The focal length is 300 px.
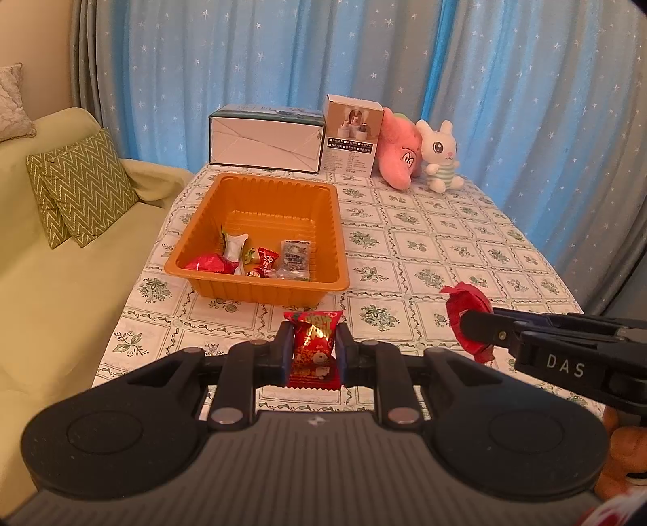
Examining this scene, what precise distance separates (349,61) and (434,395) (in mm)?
1004

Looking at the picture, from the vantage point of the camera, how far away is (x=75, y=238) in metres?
0.870

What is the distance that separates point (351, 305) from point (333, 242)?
0.289 feet

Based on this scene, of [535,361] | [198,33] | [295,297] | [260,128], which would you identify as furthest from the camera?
[198,33]

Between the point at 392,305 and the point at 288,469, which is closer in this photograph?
the point at 288,469

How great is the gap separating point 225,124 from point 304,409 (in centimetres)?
61.6

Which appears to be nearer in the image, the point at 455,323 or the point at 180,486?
the point at 180,486

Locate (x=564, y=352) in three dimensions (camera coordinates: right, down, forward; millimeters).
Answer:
(111, 43, 95)

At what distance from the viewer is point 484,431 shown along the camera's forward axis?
49mm

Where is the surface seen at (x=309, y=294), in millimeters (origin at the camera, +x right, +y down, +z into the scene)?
(-7, 45, 354)

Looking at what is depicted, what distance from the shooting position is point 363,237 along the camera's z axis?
533mm

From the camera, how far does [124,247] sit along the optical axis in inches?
35.89

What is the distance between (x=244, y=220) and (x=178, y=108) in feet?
2.852

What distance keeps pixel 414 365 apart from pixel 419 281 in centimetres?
38.8

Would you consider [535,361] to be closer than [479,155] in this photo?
Yes

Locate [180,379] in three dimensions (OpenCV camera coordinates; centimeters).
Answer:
(-3.7, 3.4, 7.2)

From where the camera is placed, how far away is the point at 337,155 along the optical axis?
71.4cm

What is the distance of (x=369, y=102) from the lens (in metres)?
0.678

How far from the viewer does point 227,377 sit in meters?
0.076

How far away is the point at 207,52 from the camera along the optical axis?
2.865 feet

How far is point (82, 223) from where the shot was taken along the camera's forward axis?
0.867m

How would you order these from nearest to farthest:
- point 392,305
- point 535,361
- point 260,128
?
1. point 535,361
2. point 392,305
3. point 260,128

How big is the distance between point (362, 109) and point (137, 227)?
0.900 metres
